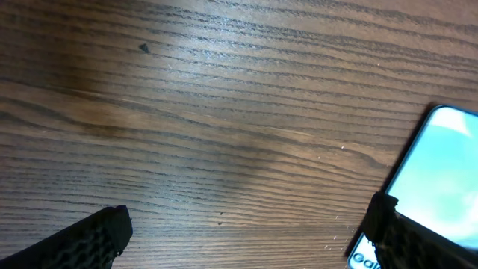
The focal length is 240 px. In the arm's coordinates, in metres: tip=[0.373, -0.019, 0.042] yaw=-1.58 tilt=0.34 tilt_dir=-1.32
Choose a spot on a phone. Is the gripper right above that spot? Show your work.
Phone: pixel (434, 183)
Going straight down, the gripper lands at: (209, 163)
Offset right in the picture ≈ 0.194 m
Offset up in the picture ≈ -0.046 m
Picture right, in the arm's axes = (cos(yaw), sin(yaw)) = (cos(-1.58), sin(-1.58)) = (-0.009, -1.000)
Picture up, in the arm's axes = (-sin(yaw), cos(yaw)) = (1.000, -0.009)
Move = offset right · picture right + offset up · picture up = 0.194 · (-0.009, -1.000) + (-0.046) · (1.000, -0.009) = (-0.048, -0.194) m
Goal = tip + move = (0.373, -0.019) + (-0.048, -0.194) = (0.325, -0.213) m
Length of the move = √((-0.048)² + (-0.194)²) = 0.200 m
Lined up (within 0.02 m)? 0.200 ≥ 0.02, so no
